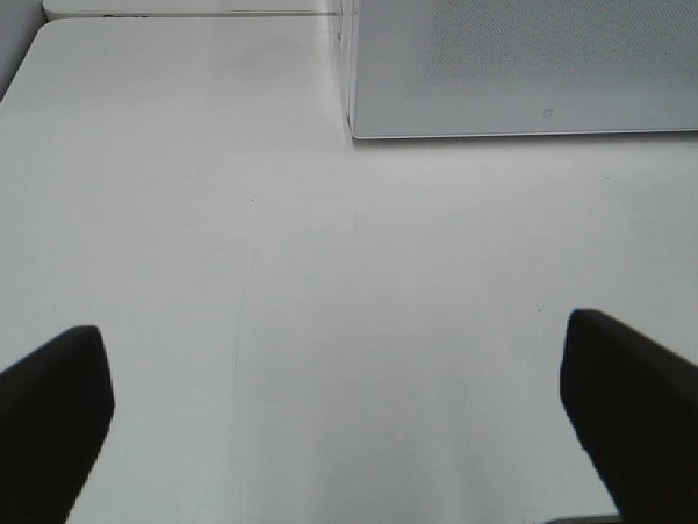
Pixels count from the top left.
distance from camera to the surface at <372, 126>	52.5 centimeters
nearer the camera, the surface at <498, 401> or the surface at <57, 182>	The surface at <498, 401>
more distant of the surface at <189, 332> / the surface at <106, 120>	The surface at <106, 120>
sensor-to-surface at <355, 246> distance	47.4 centimeters
the surface at <518, 19> depth estimate	45.4 centimeters
3D dist the surface at <189, 332> to the surface at <372, 126>	24.8 centimeters
